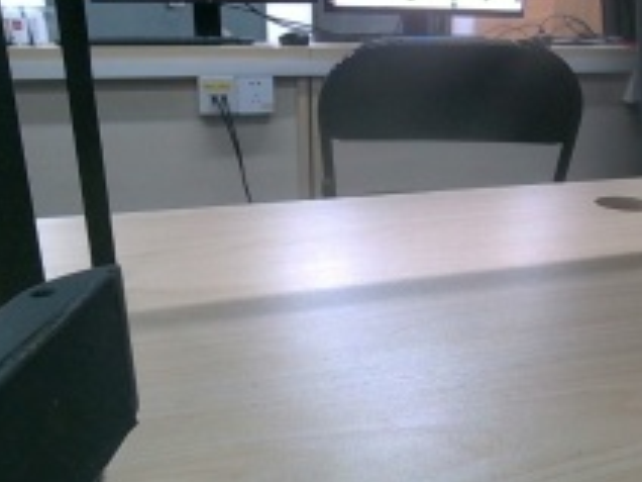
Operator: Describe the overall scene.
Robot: A light wood-coloured table fills the foreground, with dark gripper parts at the left edge. Behind it are a dark-backed chair, a partition with sockets and plugged-in cables, and a desk with screens along the top of the view.
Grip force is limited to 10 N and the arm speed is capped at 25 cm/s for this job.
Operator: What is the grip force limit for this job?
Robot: 10 N
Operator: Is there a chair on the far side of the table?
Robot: Yes, there is a chair on the far side of the table.
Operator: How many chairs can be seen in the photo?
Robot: There is one chair in the photo.
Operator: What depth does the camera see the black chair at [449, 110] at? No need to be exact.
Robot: approximately 110 centimetres
